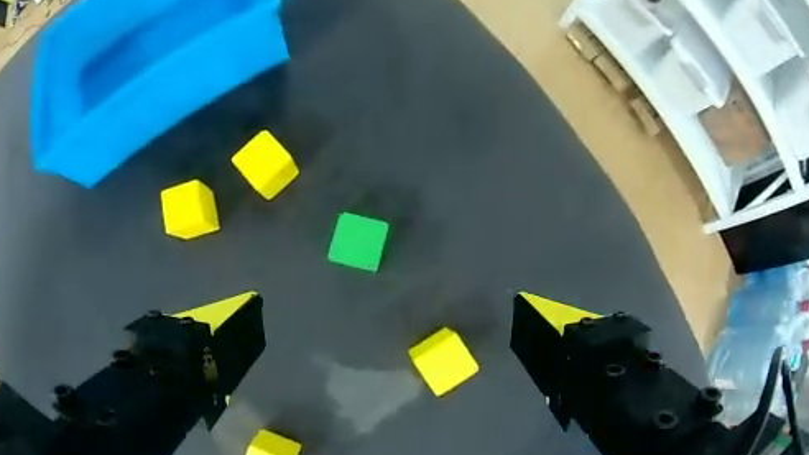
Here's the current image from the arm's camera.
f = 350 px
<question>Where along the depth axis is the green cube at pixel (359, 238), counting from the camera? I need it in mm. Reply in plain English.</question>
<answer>Approximately 198 mm.</answer>
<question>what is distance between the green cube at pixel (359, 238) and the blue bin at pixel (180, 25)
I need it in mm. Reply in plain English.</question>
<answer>Close to 280 mm.</answer>
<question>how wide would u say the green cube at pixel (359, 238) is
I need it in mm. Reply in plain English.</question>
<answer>Around 30 mm, I'd say.</answer>
